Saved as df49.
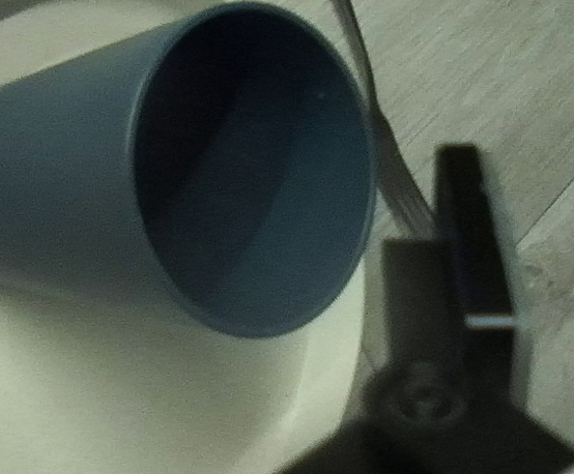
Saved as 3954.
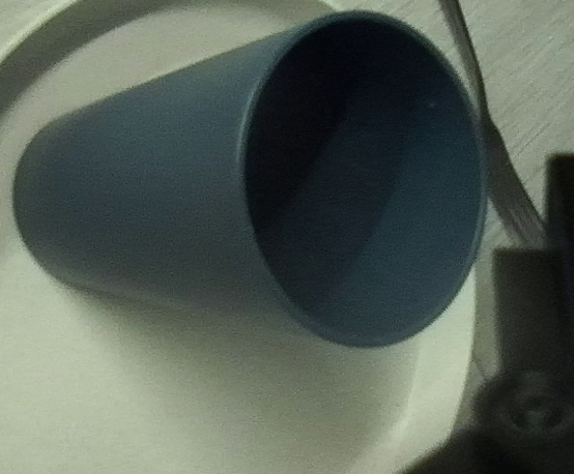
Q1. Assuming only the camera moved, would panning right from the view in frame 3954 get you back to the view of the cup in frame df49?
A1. yes

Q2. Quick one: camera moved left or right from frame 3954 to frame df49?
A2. right

